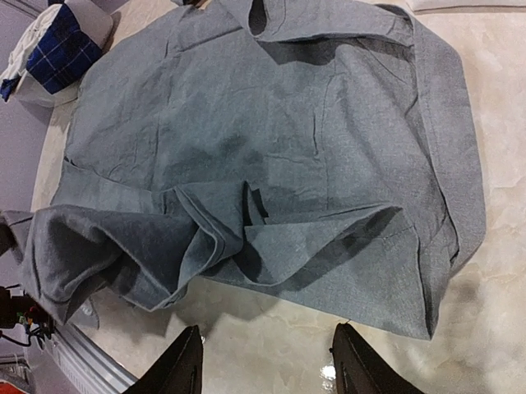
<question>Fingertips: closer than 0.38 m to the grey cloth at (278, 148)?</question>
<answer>Yes</answer>
